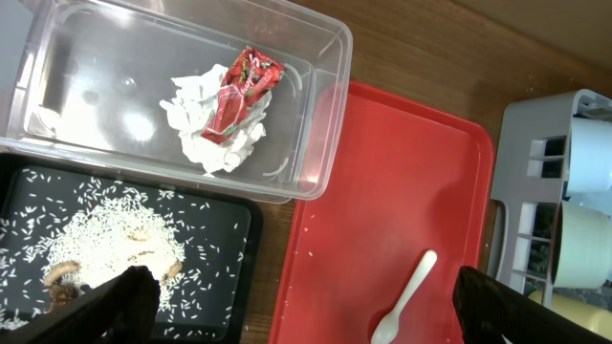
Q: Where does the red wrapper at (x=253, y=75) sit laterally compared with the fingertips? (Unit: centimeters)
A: Left: 6.1 cm
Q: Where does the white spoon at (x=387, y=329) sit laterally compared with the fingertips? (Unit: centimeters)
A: Right: 11.2 cm
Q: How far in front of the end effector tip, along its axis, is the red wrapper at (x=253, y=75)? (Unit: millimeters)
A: About 305 mm
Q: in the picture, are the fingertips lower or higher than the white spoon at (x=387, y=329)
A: Higher
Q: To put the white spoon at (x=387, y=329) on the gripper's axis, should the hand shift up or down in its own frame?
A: Down
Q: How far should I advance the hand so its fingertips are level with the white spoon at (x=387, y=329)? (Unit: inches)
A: About 8.5 in
